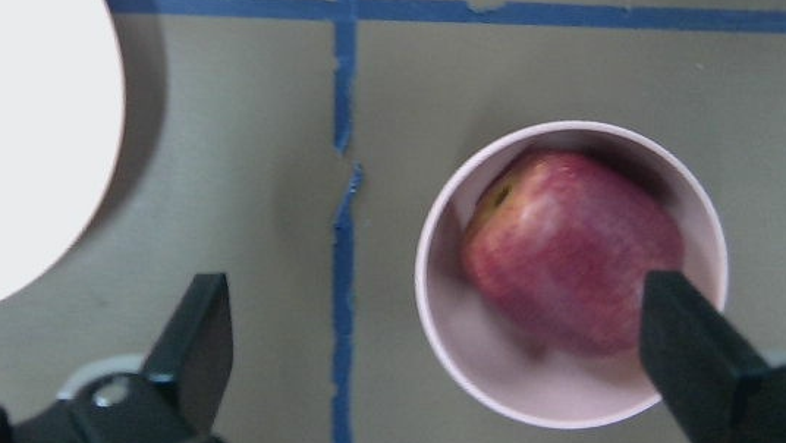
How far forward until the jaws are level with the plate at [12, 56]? 14 cm.
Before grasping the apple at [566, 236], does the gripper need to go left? No.
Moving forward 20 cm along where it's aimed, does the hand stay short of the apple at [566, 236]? No.
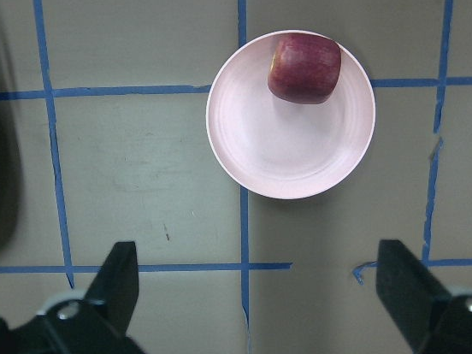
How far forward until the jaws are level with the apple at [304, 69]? 26 cm.
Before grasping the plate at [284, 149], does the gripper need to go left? No.
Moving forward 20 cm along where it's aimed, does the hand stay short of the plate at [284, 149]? Yes.
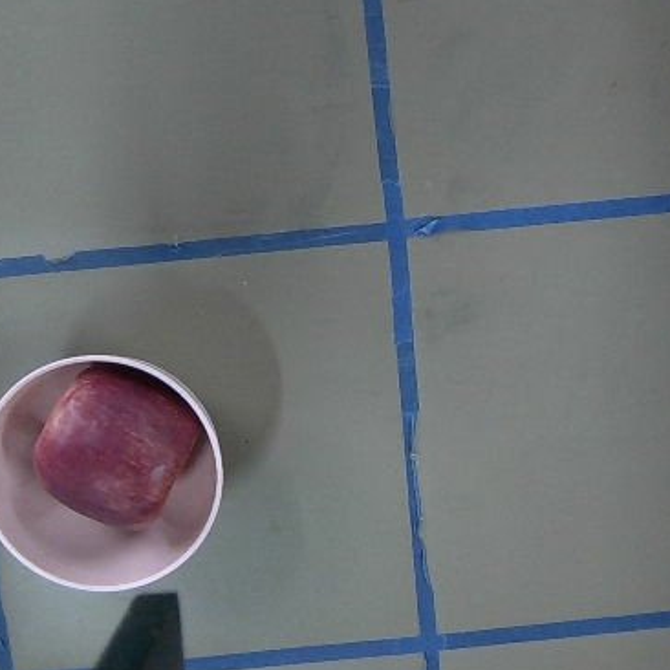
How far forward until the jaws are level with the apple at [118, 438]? 26 cm.
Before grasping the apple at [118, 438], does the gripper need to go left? Yes.
